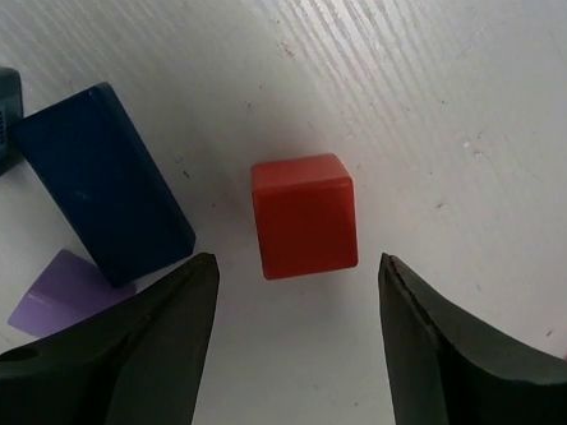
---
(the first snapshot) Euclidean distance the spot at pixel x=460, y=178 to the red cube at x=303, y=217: 7 cm
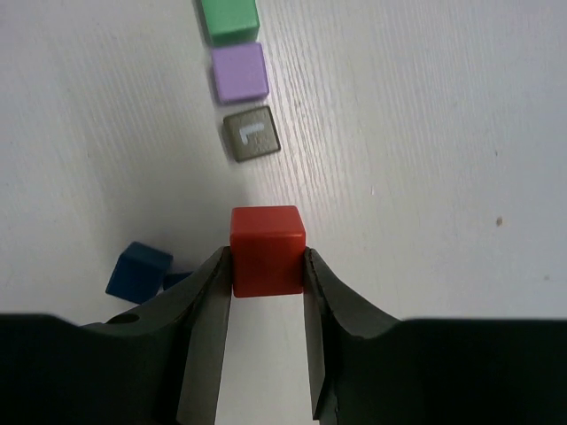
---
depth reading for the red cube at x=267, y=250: 14 cm
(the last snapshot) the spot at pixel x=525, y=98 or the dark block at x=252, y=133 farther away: The spot at pixel x=525, y=98
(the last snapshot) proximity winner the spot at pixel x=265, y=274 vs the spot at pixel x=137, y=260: The spot at pixel x=265, y=274
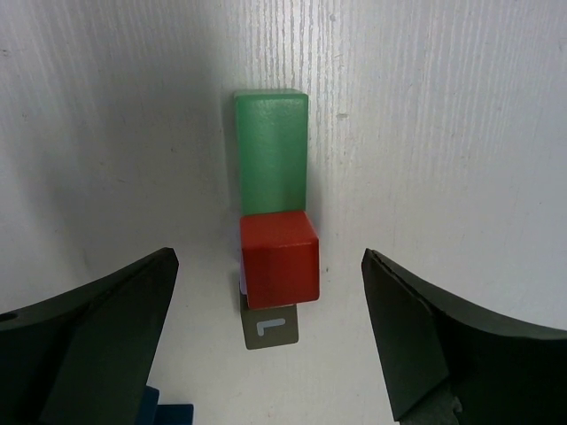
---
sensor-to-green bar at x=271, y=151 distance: 15 cm
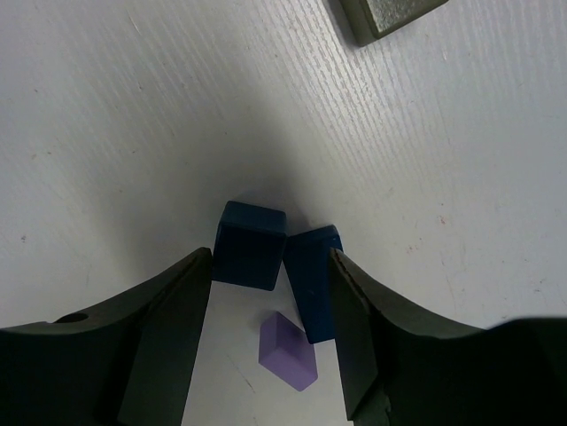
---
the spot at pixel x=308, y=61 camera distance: 15 cm
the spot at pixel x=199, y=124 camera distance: 16 cm
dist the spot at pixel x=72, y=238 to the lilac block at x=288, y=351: 12 cm
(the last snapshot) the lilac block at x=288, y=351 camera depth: 17 cm
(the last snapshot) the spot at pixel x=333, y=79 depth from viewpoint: 15 cm
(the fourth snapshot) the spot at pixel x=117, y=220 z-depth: 17 cm
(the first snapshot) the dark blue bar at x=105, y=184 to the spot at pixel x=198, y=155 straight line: 3 cm
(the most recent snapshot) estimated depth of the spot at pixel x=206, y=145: 16 cm
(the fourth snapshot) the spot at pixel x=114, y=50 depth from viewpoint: 15 cm
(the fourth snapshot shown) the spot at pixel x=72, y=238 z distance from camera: 18 cm
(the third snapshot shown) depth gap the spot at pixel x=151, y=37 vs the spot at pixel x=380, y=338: 2 cm
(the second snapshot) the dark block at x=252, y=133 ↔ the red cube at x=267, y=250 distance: 10 cm
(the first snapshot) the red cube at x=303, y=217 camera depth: 15 cm
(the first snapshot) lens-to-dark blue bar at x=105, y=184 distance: 16 cm
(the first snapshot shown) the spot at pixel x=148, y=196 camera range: 16 cm
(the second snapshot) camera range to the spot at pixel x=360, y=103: 24 cm
